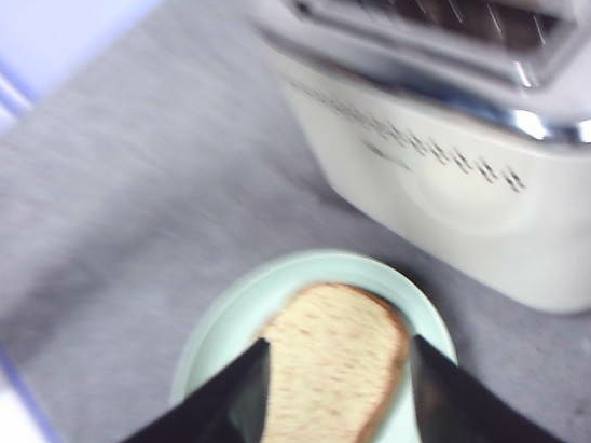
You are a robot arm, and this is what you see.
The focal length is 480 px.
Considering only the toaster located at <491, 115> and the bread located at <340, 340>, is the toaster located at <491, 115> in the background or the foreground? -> the foreground
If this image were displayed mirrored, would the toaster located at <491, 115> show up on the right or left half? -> left
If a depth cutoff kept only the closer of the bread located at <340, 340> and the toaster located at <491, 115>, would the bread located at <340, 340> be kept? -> no
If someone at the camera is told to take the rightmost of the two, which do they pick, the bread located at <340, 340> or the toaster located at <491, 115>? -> the toaster
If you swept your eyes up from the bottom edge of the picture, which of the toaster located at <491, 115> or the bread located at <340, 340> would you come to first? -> the bread
